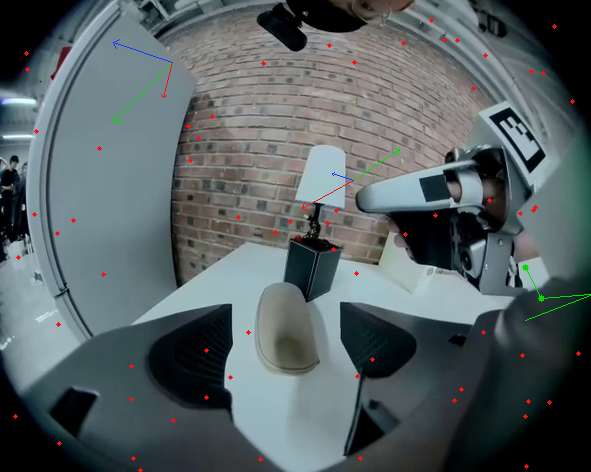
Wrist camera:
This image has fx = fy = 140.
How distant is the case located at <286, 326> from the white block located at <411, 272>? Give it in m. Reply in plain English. Around 0.462 m, point to point.
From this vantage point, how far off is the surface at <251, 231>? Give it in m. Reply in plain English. The camera is 0.598 m from the surface at <251, 231>.
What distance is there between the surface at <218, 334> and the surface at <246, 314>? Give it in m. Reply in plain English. ~0.182 m
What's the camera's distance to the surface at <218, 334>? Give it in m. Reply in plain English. Roughly 0.066 m from the viewpoint.
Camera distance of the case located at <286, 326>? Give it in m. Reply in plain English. 0.153 m, roughly.
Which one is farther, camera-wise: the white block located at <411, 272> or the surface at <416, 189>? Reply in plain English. The farther one is the white block located at <411, 272>.
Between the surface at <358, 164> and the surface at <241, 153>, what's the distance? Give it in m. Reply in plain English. Estimated: 0.488 m.
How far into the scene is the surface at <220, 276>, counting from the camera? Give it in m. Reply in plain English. The camera is 0.317 m from the surface at <220, 276>.
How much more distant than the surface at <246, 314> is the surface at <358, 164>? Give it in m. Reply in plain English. Just about 0.282 m.
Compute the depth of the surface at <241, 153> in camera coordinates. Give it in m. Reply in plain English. Looks like 0.524 m.
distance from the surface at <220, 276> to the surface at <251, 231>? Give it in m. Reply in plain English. I'd say 0.307 m.
